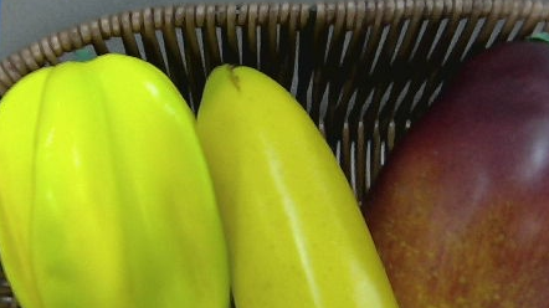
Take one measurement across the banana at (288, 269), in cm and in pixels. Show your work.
Actual size ≈ 3.9 cm
Endpoints: (231, 281), (376, 252)
Apparent size = √((376 - 231)² + (281 - 252)²) = 148 px
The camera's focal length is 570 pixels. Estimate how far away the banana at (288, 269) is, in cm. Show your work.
Depth = focal length × actual size / apparent size = 570 × 3.9 / 148 = 15.0 cm
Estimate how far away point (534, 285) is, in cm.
15.5
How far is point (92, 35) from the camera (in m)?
0.176
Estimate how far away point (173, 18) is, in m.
0.177
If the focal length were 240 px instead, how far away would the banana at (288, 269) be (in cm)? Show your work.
Depth = focal length × actual size / apparent size = 240 × 3.9 / 148 = 6.3 cm
